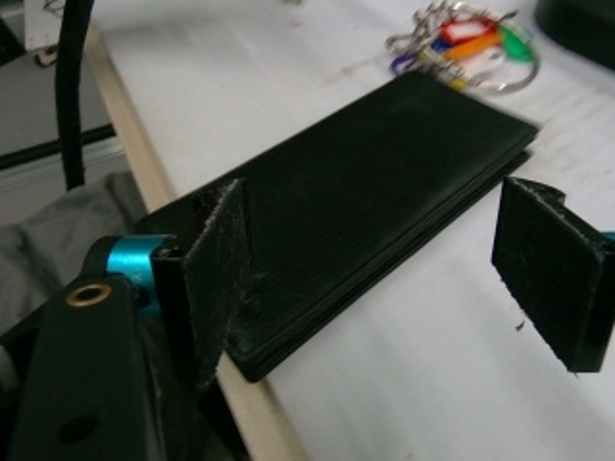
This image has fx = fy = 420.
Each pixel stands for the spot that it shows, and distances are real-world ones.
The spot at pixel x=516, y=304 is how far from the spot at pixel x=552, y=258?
roughly 3.8 in
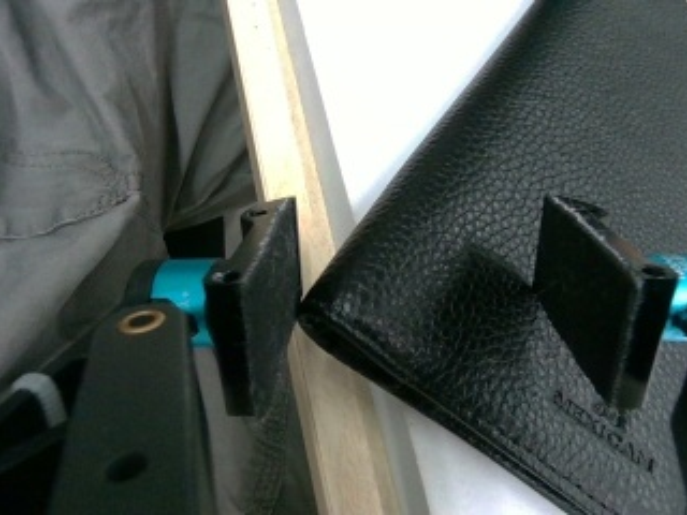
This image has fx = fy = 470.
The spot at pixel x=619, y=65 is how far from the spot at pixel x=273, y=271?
roughly 6.2 in
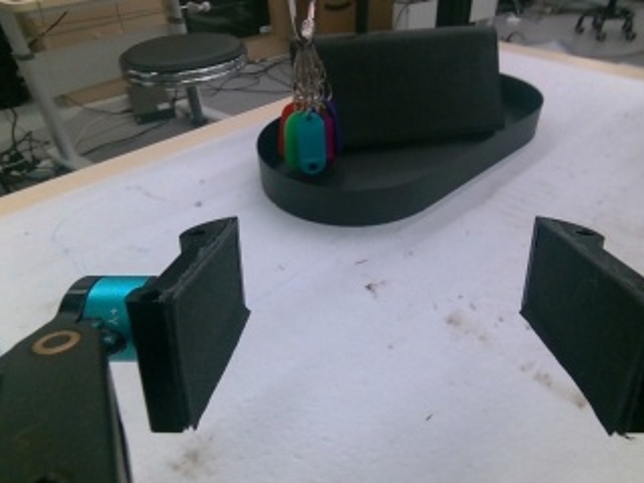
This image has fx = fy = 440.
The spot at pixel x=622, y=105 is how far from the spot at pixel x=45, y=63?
roughly 68.6 in
